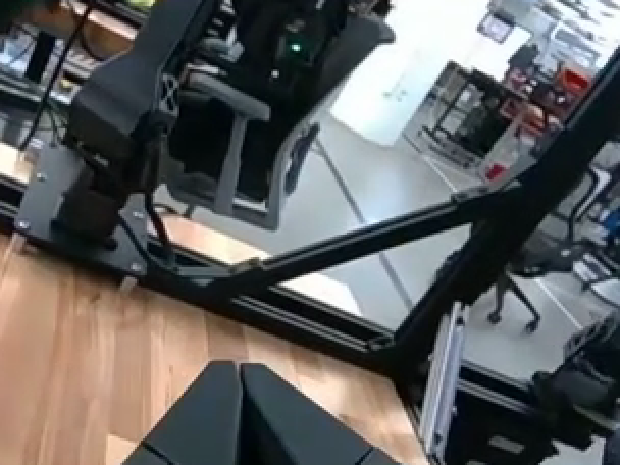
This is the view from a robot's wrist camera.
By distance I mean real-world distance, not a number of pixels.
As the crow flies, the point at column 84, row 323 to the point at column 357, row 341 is 31 cm.
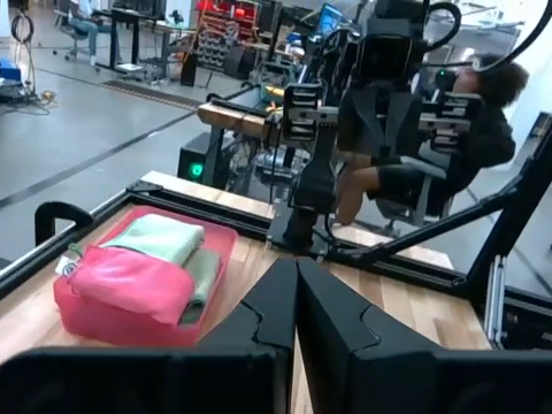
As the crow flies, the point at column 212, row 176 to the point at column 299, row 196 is 143 cm.
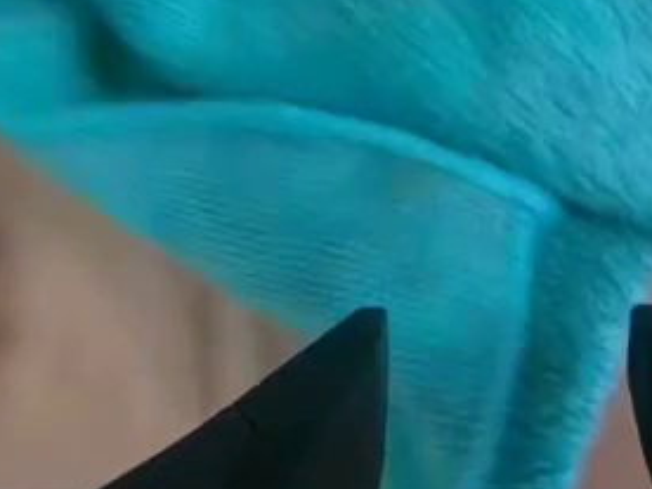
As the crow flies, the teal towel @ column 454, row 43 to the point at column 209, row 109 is 6 cm.
